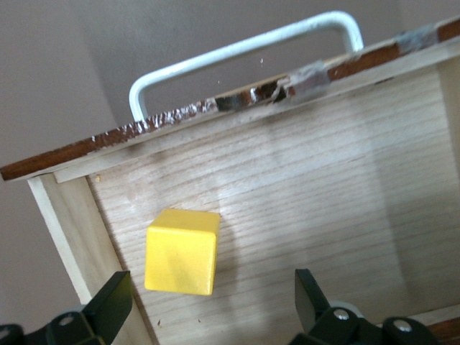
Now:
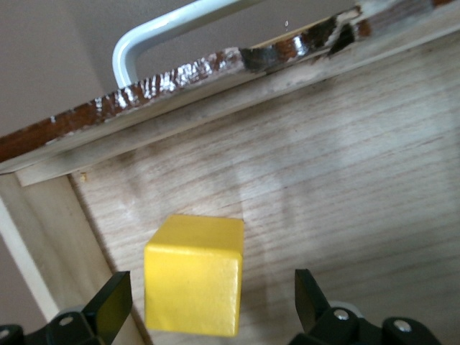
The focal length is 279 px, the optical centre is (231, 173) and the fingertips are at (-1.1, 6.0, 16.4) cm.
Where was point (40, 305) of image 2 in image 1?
[68, 269]
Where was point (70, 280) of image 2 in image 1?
[88, 254]
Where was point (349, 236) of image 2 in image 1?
[299, 228]
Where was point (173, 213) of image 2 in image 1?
[167, 208]
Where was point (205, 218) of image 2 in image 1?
[191, 212]
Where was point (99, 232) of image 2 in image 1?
[108, 221]
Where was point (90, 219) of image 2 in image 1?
[102, 211]
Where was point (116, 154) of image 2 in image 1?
[128, 161]
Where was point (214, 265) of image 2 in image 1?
[196, 242]
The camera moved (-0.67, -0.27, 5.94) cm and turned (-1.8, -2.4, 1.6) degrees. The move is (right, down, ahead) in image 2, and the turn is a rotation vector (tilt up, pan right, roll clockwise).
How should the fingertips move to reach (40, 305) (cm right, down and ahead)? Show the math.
In image 1: (68, 269)
Lens distortion: small
With the camera's turn undone = (68, 269) rotated by (1.8, 2.4, -1.6) degrees = (87, 261)
Parallax in x = 87 - 40 = 47 px
Pixels from centre = 87 - 231 = -144 px
Depth = (focal length * move right - pixels from centre * move ahead) / parallax = (279 * (-0.67) - (-144) * 5.94) / 47 = (-186.93 - (-855.36)) / 47 = 668.43 / 47 = 14.2 cm
Right of the camera ~ -9.9 cm
Down from the camera ~ 6.8 cm
From the fingertips = (right, down, depth) - fingertips = (-9.9, 6.8, 14.2) - (-1.1, 6.0, 16.4) = (-8.8, 0.8, -2.2) cm
Between the fingers? no
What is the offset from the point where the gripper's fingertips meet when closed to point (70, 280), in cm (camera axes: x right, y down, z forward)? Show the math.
In image 1: (88, 254)
Lens distortion: small
With the camera's turn undone = (88, 254) rotated by (1.8, 2.4, -1.6) degrees = (106, 247)
Parallax in x = 106 - 70 = 36 px
Pixels from centre = 106 - 231 = -125 px
Depth = (focal length * move right - pixels from centre * move ahead) / parallax = (279 * (-0.67) - (-125) * 5.94) / 36 = (-186.93 - (-742.5)) / 36 = 555.57 / 36 = 15.4 cm
Right of the camera = (x - centre x) * depth / focal length = (70 - 231) * 15.4 / 279 = -8.9 cm
Down from the camera = (y - centre y) * depth / focal length = (280 - 173) * 15.4 / 279 = 5.9 cm
From the fingertips = (right, down, depth) - fingertips = (-8.9, 5.9, 15.4) - (-1.1, 6.0, 16.4) = (-7.8, -0.1, -1.0) cm
Between the fingers? no
